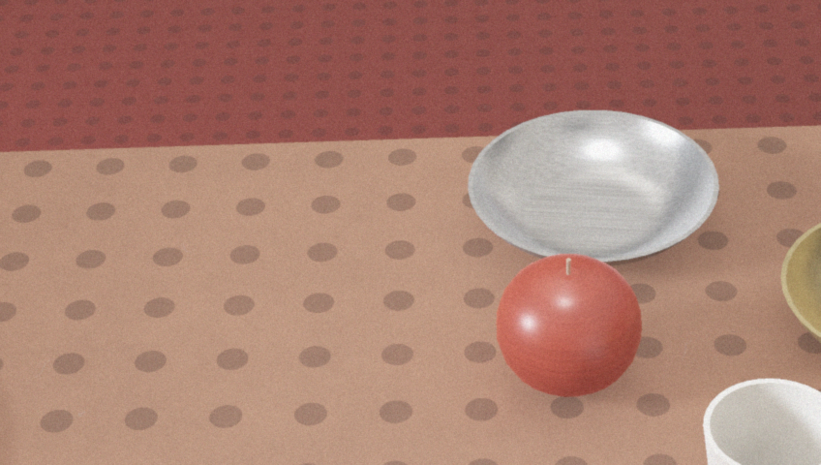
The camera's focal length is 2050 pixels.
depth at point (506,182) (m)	1.33
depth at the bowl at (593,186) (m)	1.34
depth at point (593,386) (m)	1.16
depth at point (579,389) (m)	1.16
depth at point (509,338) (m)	1.16
